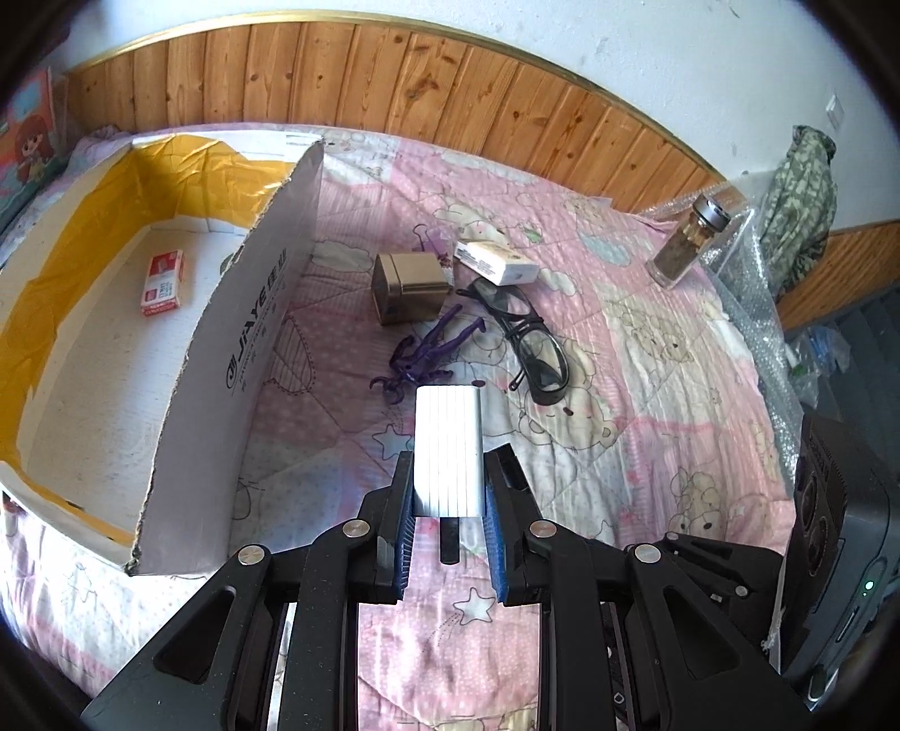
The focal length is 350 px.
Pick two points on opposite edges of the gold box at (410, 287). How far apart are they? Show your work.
Actual size ≈ 5.7 cm
Edge pixels: (407, 253), (413, 321)
Apparent size = sqrt((413 - 407)^2 + (321 - 253)^2) = 68 px
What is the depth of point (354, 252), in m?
0.32
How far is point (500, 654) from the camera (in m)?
0.17
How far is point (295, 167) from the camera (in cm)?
17.9
